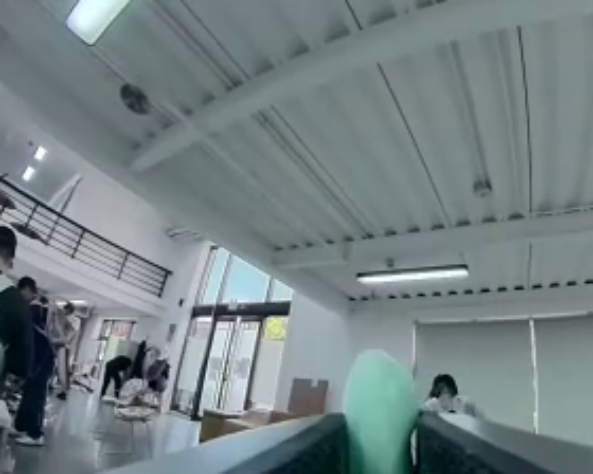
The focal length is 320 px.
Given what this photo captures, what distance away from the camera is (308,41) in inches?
60.94

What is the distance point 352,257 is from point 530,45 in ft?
8.17

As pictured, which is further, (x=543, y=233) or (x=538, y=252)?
(x=538, y=252)

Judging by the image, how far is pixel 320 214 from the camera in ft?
9.94

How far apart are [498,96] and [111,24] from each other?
2.01 metres

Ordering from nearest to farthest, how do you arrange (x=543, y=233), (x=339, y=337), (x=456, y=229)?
(x=543, y=233), (x=456, y=229), (x=339, y=337)

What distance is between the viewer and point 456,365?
3.92m

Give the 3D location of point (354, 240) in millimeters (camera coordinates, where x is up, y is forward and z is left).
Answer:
(-30, 3310, -602)

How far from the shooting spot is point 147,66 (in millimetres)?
1889

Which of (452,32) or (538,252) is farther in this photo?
(538,252)

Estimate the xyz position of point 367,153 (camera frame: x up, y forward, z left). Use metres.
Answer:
(0.597, 2.184, -0.482)

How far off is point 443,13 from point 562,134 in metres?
1.13

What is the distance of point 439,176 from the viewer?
7.170ft

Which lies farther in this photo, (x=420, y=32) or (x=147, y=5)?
(x=147, y=5)

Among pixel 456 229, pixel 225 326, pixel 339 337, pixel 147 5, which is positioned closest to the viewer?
pixel 147 5

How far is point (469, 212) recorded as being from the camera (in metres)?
2.47

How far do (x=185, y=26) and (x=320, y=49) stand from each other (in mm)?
758

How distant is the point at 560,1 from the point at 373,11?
2.690ft

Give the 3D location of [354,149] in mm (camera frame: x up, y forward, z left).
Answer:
(618, 2172, -389)

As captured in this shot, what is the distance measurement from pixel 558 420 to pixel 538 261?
7.184 feet

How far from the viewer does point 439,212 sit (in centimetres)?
257.5

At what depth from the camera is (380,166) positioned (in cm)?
226.4

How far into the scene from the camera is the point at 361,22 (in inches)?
54.56
